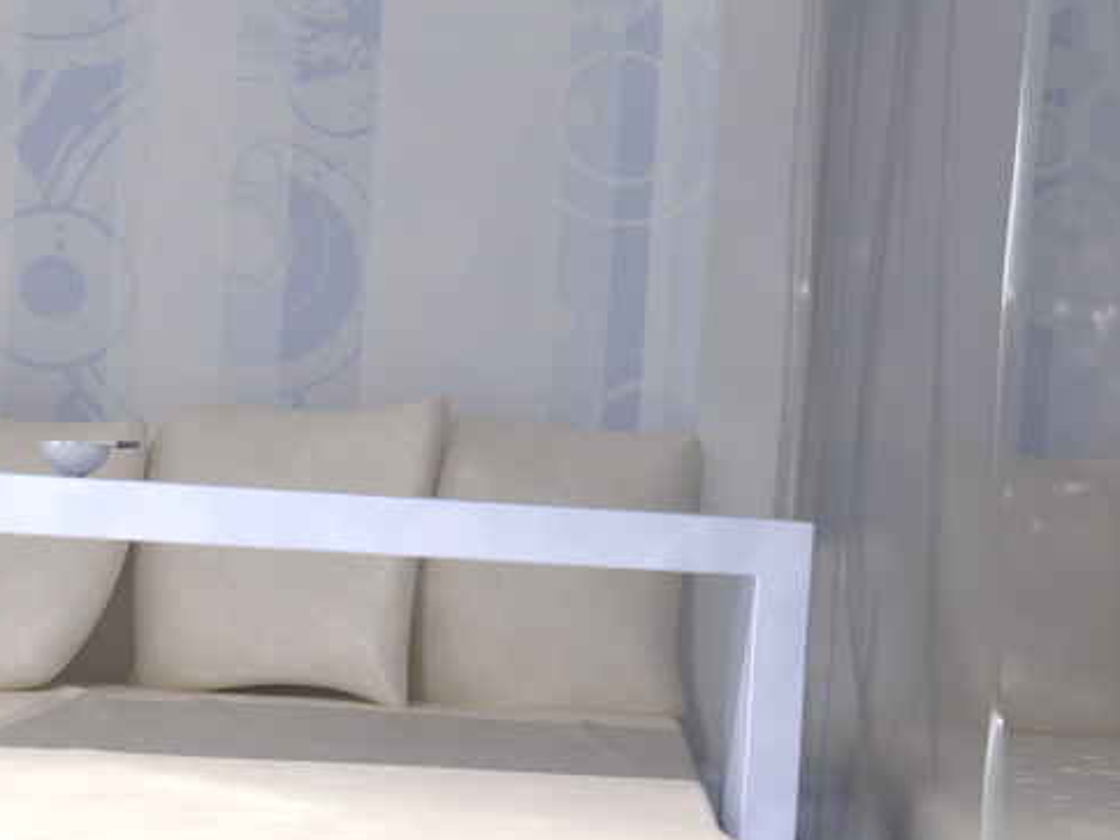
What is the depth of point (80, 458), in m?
2.53
